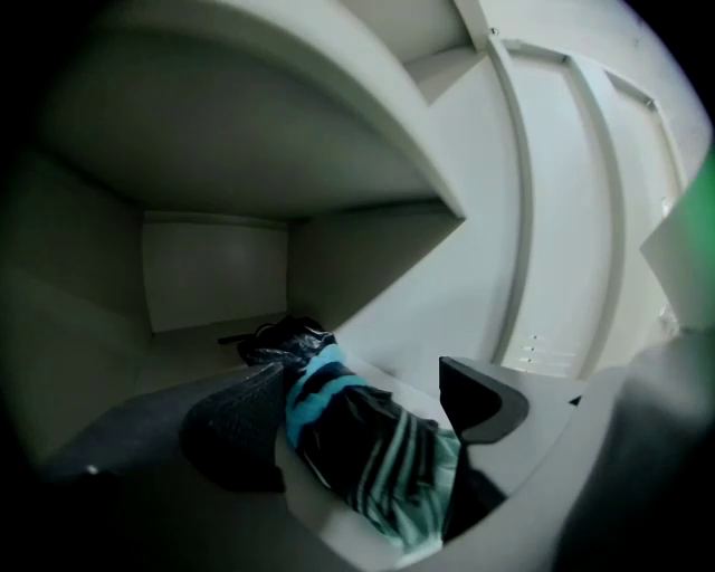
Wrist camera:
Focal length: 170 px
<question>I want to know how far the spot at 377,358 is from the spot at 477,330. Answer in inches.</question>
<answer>About 4.9 inches.</answer>
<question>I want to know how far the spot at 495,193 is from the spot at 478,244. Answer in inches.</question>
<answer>About 1.7 inches.</answer>
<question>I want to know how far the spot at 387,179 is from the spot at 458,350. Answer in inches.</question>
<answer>About 6.0 inches.</answer>
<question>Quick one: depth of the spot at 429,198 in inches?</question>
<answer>About 4.9 inches.</answer>
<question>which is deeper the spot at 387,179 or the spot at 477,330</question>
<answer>The spot at 477,330.</answer>
